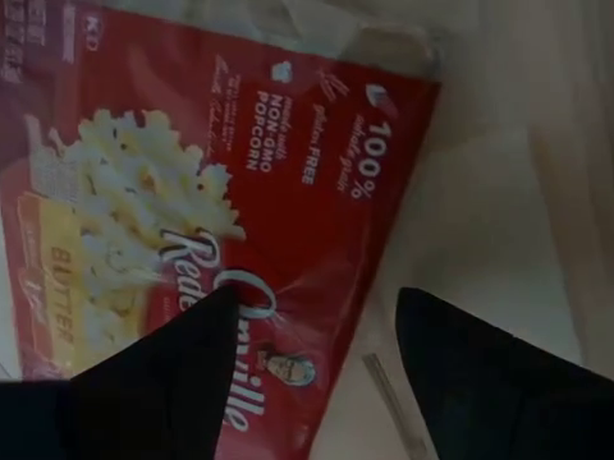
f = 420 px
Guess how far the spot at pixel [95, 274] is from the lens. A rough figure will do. 11 cm
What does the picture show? A red Orville Redenbacher's butter popcorn package lies on a pale surface, with two dark gripper fingers at the bottom of the view.
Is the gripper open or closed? Open
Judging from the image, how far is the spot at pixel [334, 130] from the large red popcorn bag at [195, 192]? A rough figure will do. 3 cm
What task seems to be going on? Probably picking up a popcorn package
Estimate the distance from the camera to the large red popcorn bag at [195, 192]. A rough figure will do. 9 cm
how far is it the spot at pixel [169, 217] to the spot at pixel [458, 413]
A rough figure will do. 7 cm
